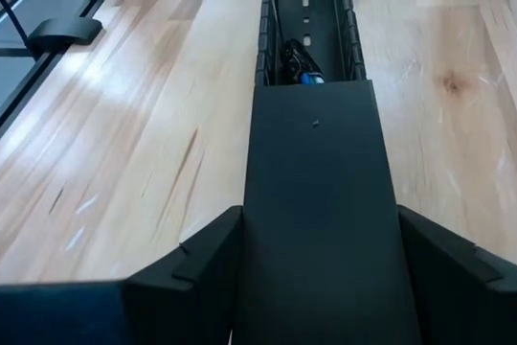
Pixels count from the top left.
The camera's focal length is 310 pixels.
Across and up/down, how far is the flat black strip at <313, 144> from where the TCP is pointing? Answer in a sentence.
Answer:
Move 0.2cm to the left and 2.5cm up to align with the flat black strip at <313, 144>.
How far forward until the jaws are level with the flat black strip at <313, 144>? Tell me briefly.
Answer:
1.6cm forward.
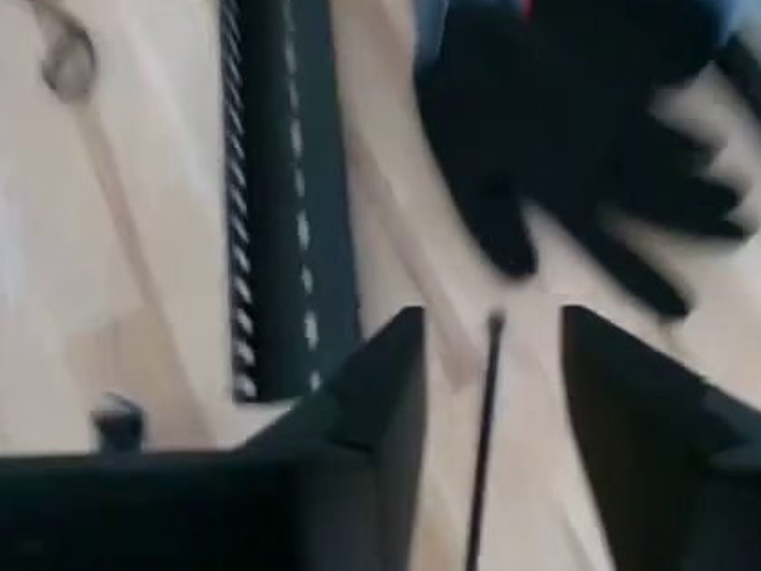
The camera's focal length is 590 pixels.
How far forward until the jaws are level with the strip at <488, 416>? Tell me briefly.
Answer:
13.2cm forward.
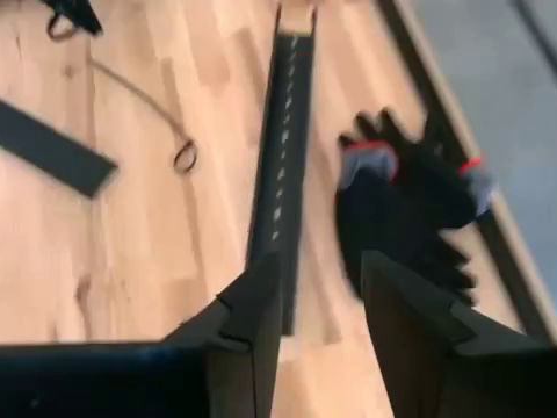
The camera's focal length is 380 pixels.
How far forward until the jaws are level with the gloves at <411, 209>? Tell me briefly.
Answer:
27.5cm forward.
